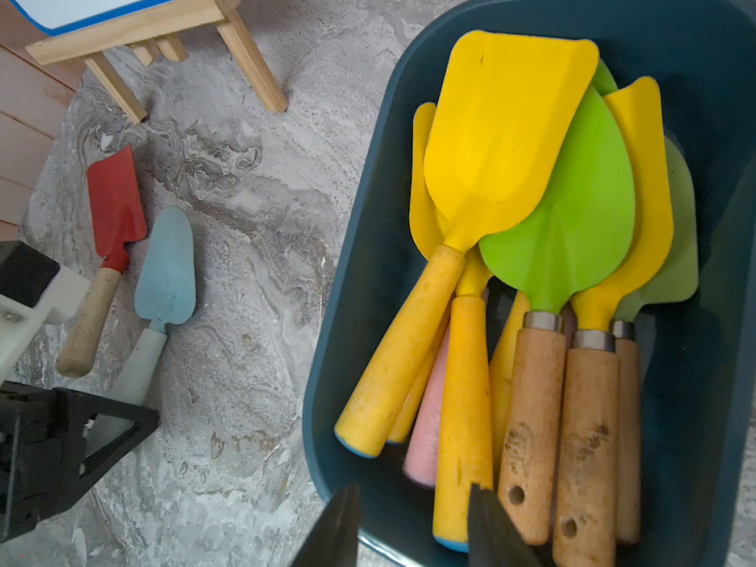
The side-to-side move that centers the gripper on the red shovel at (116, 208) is 28.5 centimetres left.
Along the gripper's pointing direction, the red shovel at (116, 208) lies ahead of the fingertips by 28.9 centimetres.
